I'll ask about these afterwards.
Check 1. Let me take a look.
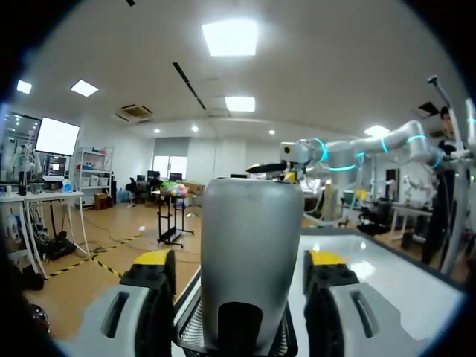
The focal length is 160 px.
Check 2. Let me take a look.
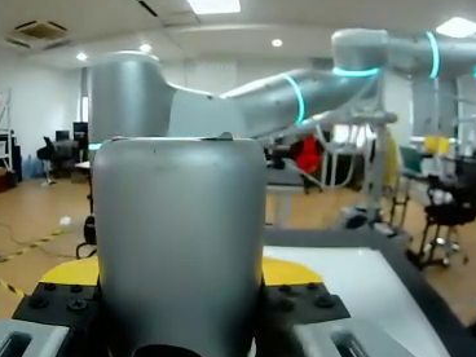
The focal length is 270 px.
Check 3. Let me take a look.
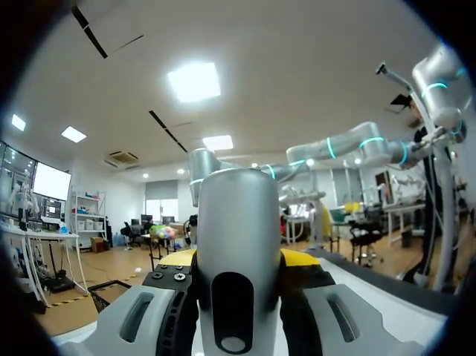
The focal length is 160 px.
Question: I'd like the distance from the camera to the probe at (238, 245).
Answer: 0.07 m.

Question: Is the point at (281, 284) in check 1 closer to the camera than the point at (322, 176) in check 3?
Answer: Yes.

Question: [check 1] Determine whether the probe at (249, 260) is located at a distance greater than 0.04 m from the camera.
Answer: Yes.

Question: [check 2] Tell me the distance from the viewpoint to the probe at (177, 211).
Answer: 0.07 m.

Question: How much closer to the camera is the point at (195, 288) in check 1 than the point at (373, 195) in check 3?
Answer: 3.49 m.

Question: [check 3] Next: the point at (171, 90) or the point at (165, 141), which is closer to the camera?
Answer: The point at (171, 90).

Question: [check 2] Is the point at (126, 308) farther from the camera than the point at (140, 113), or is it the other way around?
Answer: The point at (140, 113).

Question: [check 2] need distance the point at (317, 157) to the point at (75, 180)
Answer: 4.26 m.

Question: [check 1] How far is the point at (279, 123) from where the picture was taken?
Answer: 3.79 m.

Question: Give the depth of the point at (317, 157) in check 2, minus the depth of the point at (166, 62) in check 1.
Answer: 2.67 m.

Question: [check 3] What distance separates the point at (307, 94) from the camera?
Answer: 2.00 m.

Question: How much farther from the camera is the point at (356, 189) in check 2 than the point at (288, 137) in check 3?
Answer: 1.14 m.

